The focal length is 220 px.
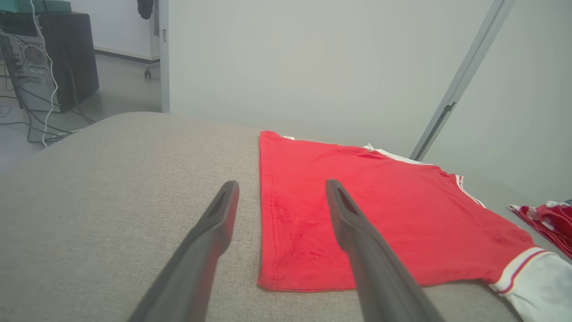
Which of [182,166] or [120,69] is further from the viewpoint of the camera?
[120,69]

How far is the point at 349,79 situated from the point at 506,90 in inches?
22.74

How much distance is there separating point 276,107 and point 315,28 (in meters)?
0.26

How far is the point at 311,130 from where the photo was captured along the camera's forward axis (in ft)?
2.62

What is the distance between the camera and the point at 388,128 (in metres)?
0.80

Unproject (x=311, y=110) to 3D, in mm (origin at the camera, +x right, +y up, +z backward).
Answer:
(96, 154, -764)

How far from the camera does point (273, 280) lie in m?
0.20

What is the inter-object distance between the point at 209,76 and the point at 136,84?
1503mm

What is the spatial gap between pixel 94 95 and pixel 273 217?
1.86 metres

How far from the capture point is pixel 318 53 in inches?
26.49

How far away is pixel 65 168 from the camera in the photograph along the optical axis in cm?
27.2

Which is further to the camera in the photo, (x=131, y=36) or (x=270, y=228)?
(x=131, y=36)

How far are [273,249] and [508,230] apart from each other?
36.4cm

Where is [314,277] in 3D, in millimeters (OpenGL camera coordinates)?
(30, -119, -211)

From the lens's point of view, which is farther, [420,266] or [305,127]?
[305,127]

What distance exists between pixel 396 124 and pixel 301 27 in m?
0.47

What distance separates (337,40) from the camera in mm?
655

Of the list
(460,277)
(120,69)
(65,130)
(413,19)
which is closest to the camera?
(460,277)

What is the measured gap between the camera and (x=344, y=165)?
0.41 meters

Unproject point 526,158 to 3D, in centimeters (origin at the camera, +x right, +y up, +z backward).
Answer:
(101.7, -1.5, -86.6)

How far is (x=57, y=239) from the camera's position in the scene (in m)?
0.19

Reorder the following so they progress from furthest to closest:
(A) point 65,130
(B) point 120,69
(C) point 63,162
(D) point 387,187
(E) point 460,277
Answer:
(B) point 120,69 → (A) point 65,130 → (D) point 387,187 → (C) point 63,162 → (E) point 460,277

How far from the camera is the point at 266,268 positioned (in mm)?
206
